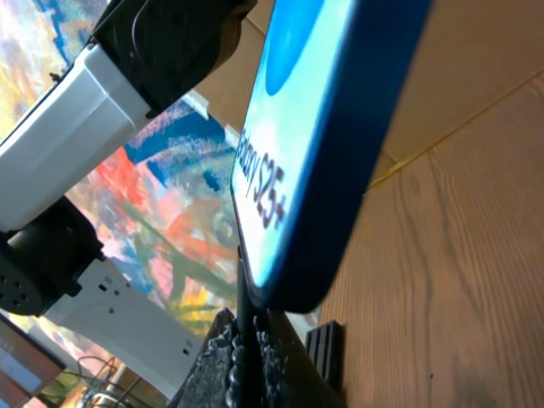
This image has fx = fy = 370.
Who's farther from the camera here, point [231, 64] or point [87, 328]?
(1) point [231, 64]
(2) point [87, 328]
(1) point [231, 64]
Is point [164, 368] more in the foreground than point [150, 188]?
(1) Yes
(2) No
(1) Yes
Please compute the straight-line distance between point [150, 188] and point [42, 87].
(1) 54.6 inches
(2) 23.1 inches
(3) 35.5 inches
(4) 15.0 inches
(4) 15.0 inches
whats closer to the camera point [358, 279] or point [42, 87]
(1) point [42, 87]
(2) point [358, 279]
(2) point [358, 279]
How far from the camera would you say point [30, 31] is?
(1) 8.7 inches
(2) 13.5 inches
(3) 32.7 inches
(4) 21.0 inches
(3) 32.7 inches
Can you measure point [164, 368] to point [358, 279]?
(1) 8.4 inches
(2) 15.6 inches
(2) 15.6 inches
